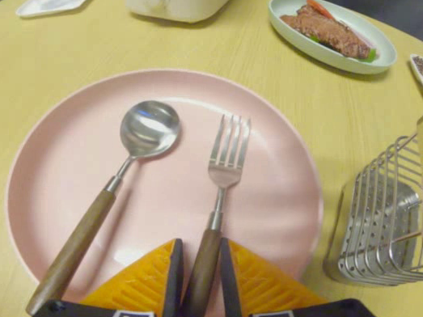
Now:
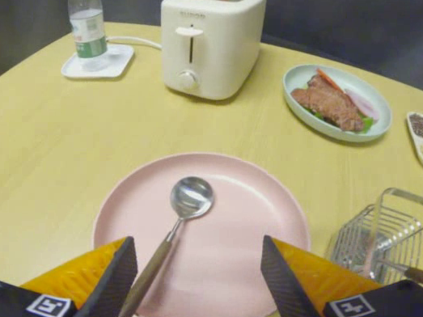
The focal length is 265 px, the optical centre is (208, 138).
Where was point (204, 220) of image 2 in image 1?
[166, 160]
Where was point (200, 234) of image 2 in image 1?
[160, 181]
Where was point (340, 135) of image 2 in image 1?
[341, 63]
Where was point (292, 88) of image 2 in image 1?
[279, 13]
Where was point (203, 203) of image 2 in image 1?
[165, 136]
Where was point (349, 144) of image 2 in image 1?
[351, 75]
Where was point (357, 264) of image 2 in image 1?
[386, 219]
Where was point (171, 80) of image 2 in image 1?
[134, 0]
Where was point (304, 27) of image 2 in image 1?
out of view
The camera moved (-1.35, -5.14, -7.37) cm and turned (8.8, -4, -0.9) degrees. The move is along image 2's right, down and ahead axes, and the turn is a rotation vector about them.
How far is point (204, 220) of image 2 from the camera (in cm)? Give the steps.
Same point in image 1: (166, 160)
Lens distortion: too large to triangulate
Depth ≈ 26.0 cm
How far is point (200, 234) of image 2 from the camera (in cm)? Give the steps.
Same point in image 1: (160, 181)
Lens distortion: too large to triangulate
Depth ≈ 24.8 cm
